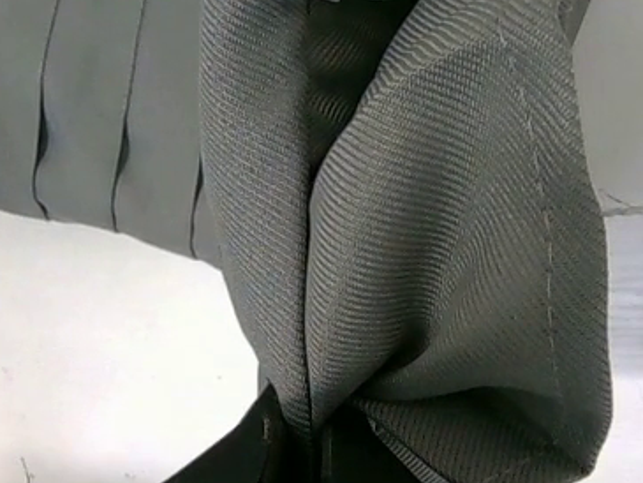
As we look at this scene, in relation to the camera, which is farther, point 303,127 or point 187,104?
point 187,104

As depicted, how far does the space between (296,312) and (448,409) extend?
0.121 feet

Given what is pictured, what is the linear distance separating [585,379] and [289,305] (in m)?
0.055

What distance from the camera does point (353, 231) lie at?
0.365ft

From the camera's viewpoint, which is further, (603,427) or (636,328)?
(636,328)

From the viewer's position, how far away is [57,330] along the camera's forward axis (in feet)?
1.494

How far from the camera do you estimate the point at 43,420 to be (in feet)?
1.655

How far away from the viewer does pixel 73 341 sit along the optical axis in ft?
1.481

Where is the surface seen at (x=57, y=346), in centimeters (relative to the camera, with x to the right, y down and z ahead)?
(-17.6, 7.0, 46.1)

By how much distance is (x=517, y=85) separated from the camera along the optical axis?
110mm

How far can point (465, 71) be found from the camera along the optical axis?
0.109 m

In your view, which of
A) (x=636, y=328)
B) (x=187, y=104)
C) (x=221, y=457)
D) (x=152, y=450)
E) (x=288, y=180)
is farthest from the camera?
(x=152, y=450)

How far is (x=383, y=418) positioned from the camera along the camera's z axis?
0.126 meters

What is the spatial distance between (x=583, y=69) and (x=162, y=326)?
0.268 metres

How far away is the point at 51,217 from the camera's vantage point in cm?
36.2

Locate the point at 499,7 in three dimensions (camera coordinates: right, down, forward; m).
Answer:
(0.027, -0.036, 0.107)

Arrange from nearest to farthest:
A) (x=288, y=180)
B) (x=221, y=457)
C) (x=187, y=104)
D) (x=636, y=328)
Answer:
(x=221, y=457) → (x=288, y=180) → (x=636, y=328) → (x=187, y=104)

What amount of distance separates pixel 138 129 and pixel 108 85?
2.4 cm

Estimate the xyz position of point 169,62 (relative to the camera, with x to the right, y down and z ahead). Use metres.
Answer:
(-0.065, -0.076, 0.306)

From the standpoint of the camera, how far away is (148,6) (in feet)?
0.996

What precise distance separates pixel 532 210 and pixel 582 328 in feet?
0.077

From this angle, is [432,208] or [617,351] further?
[617,351]

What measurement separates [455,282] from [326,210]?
0.027 metres
